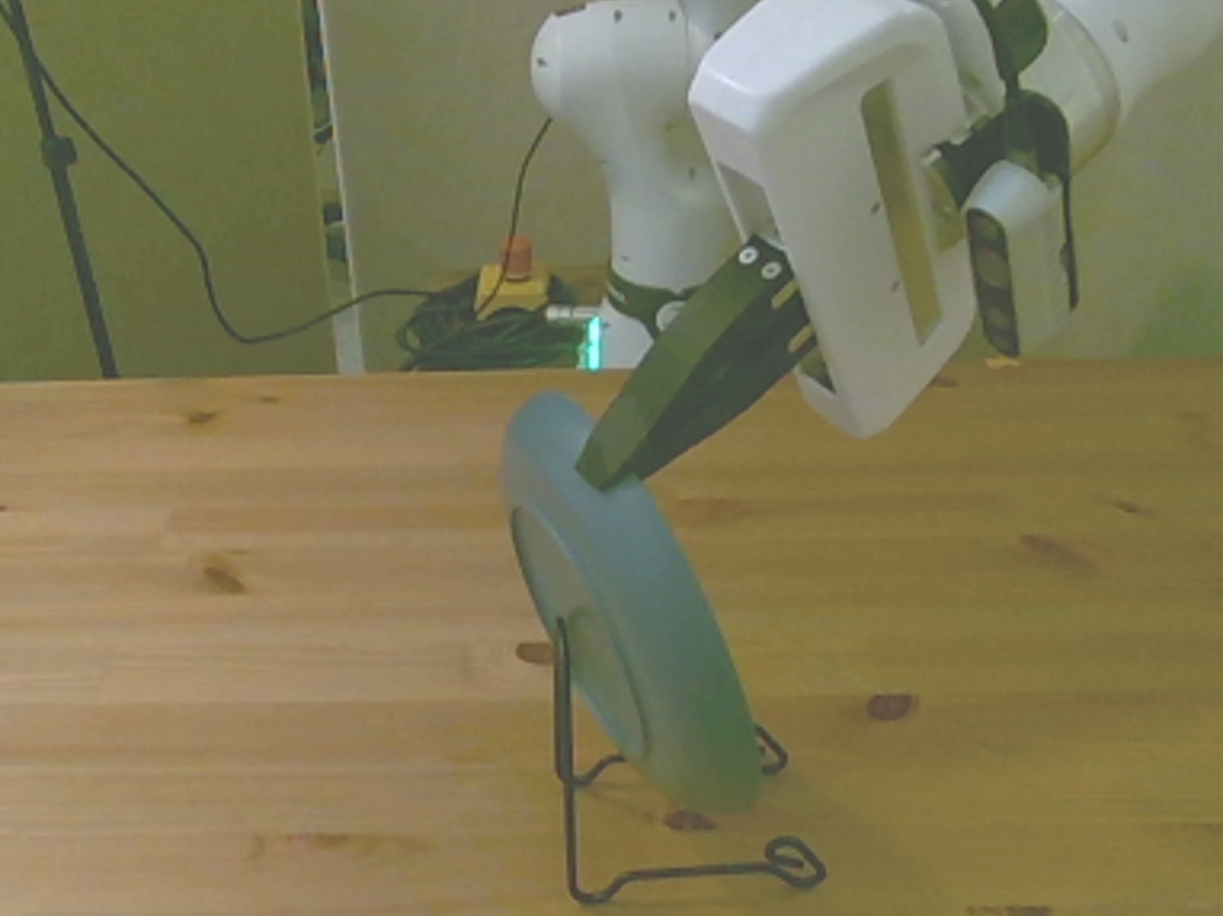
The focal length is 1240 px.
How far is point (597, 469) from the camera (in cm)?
44.7
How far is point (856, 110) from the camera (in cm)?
39.6
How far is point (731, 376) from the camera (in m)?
0.45
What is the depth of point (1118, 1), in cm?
42.7
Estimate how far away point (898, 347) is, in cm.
49.0
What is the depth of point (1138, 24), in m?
0.43
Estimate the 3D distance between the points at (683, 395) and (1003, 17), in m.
0.16
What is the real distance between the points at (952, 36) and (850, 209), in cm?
6.2
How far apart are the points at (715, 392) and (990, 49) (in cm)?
14.1
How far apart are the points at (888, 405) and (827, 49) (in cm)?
18.0
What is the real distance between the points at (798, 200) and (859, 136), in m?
0.03
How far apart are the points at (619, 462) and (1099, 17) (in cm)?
22.2
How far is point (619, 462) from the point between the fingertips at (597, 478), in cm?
1.5
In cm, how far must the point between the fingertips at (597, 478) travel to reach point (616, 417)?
2.3
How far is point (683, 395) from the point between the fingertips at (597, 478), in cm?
4.4
